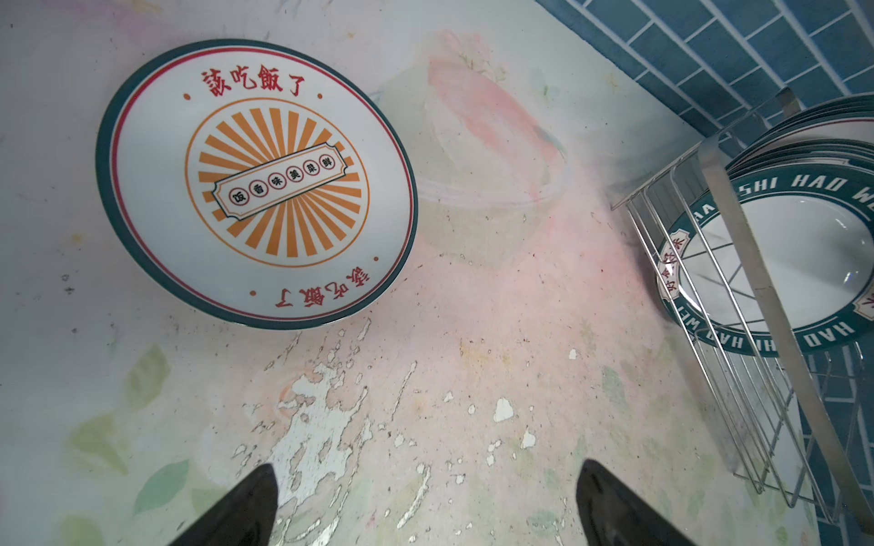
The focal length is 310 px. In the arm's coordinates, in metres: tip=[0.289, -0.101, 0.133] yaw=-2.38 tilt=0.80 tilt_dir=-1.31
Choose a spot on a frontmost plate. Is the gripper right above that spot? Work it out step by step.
Frontmost plate: at (256, 183)
Going straight down, the gripper lands at: (337, 420)
Gap right in the image ~ -0.063 m
Gap up in the image ~ 0.144 m
Image right, in the arm's axes = (cos(yaw), sin(yaw)) = (cos(-2.38), sin(-2.38)) = (-0.724, -0.690)
Image up, in the arm's axes = (-sin(yaw), cos(yaw)) = (0.690, -0.724)
Move = gap right * image right + gap up * image up = -0.063 * (-0.724, -0.690) + 0.144 * (0.690, -0.724) = (0.145, -0.061) m
Target = tip + move = (0.289, -0.101) + (0.145, -0.061) = (0.434, -0.162) m
Length of the move = sqrt(0.145**2 + (-0.061)**2) = 0.157 m
Lined up (within 0.02 m)? 0.157 >= 0.02, so no
